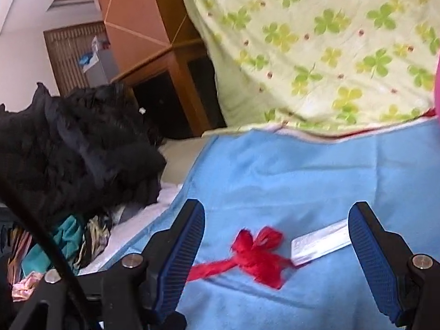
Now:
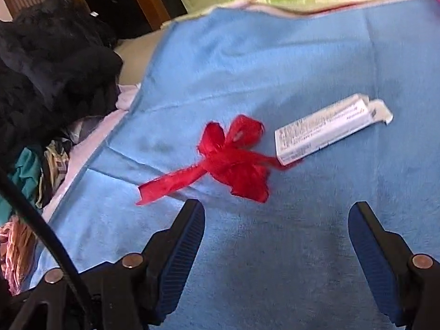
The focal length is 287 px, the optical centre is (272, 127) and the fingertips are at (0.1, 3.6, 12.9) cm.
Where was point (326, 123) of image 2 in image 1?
[331, 235]
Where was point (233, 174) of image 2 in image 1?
[257, 268]
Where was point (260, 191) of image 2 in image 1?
[277, 281]
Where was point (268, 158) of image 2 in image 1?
[285, 259]
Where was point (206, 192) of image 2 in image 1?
[235, 280]
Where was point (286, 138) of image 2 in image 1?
[299, 245]
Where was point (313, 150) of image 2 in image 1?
[319, 255]
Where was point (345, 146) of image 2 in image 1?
[344, 253]
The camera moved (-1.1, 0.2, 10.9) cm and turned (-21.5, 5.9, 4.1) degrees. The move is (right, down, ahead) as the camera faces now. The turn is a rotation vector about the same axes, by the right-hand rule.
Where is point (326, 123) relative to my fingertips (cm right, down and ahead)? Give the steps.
In image 1: (331, 235)
Lens distortion: too large to triangulate
Depth by eye ≈ 28.5 cm
Right of the camera = (x − centre x) × depth / focal length = (326 − 272) × 28.5 / 287 = 5.4 cm
Down from the camera = (y − centre y) × depth / focal length = (123 − 127) × 28.5 / 287 = -0.4 cm
Offset = (right, down, depth) − fingertips = (5.4, -0.4, 28.5) − (0.1, 3.6, 12.9) = (5.3, -4.0, 15.6) cm
Would closing now pinch that exact spot? no
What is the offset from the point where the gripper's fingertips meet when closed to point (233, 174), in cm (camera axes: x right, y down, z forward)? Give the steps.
In image 1: (257, 268)
Lens distortion: too large to triangulate
Depth by eye ≈ 27.5 cm
Right of the camera = (x − centre x) × depth / focal length = (233 − 272) × 27.5 / 287 = -3.7 cm
Down from the camera = (y − centre y) × depth / focal length = (174 − 127) × 27.5 / 287 = 4.5 cm
Offset = (right, down, depth) − fingertips = (-3.7, 4.5, 27.5) − (0.1, 3.6, 12.9) = (-3.8, 0.9, 14.6) cm
Would closing now pinch that exact spot? no
